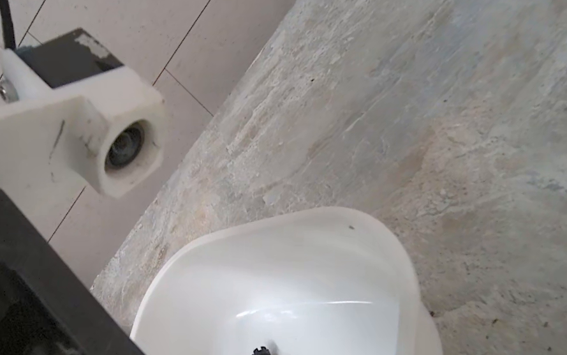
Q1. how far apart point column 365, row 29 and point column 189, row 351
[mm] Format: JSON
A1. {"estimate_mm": 254}

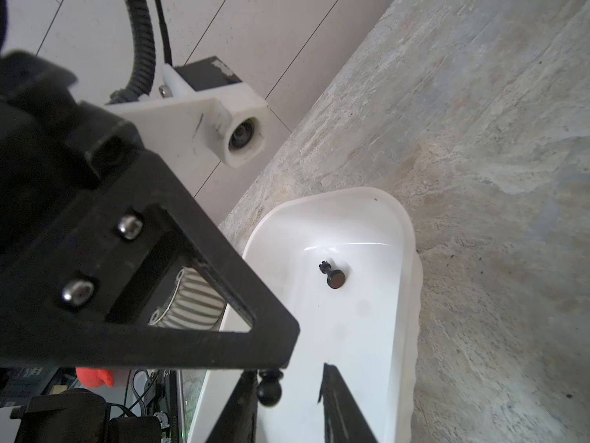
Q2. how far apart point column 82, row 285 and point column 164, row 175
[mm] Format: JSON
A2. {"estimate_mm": 38}

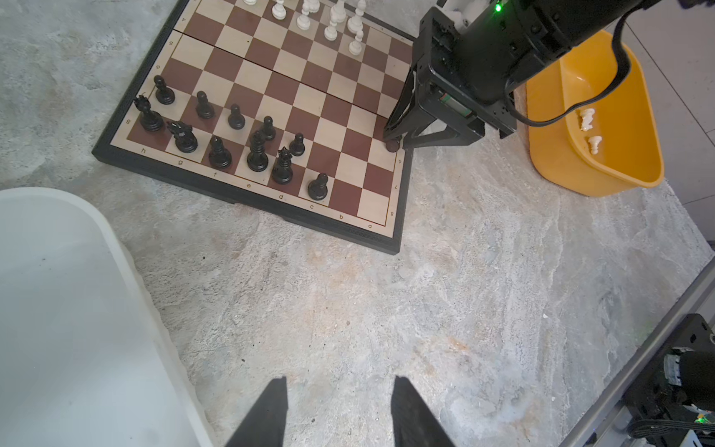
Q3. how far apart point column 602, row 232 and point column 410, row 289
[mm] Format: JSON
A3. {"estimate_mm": 330}

